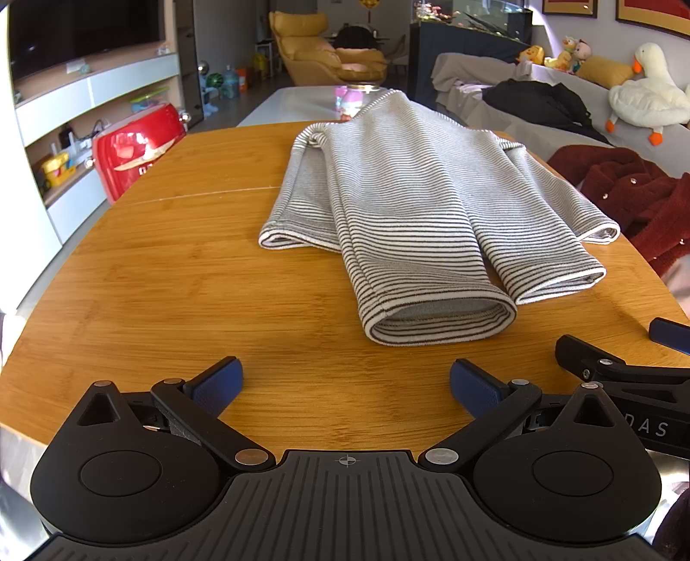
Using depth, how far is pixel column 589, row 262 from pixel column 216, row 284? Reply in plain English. The actual distance between pixel column 589, row 262 and pixel column 216, row 284 is close to 26.1 centimetres.
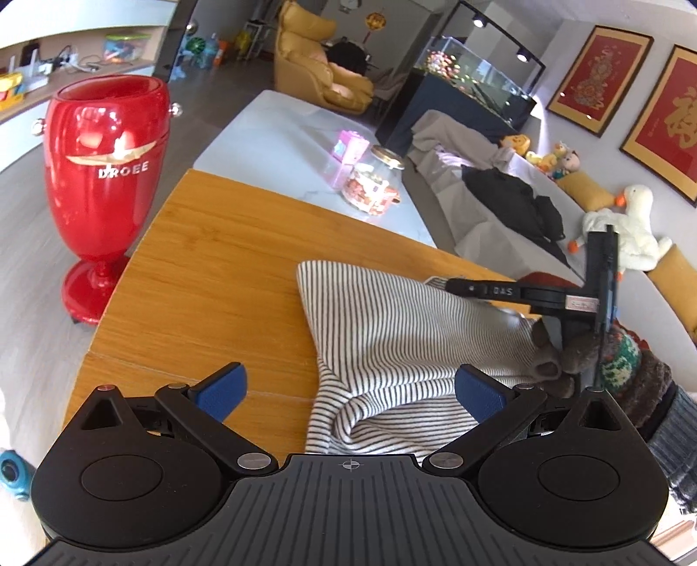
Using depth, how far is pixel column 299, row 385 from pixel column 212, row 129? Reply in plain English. The actual distance between pixel column 299, row 385 and pixel column 212, row 129 is close to 206.9 centimetres.
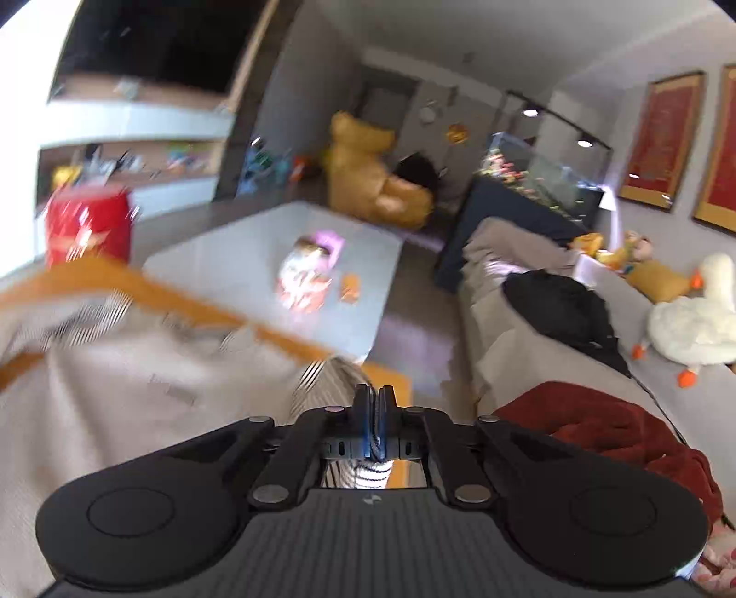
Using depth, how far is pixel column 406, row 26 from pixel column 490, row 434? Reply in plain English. The actual distance between pixel column 406, row 26 and pixel column 490, row 434 is close to 488.0 centimetres.
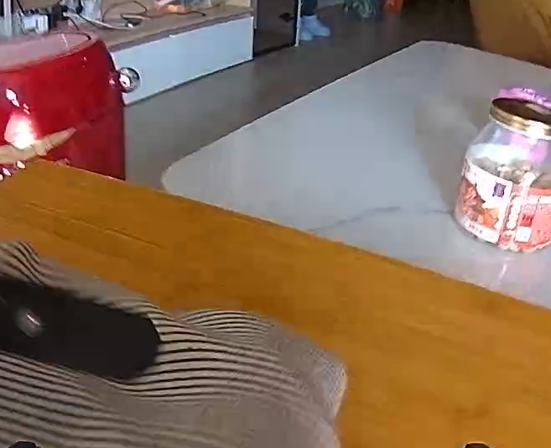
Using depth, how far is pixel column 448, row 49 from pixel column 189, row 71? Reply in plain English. The actual distance between pixel column 448, row 49 and pixel column 189, row 71 is close to 122.4 centimetres.
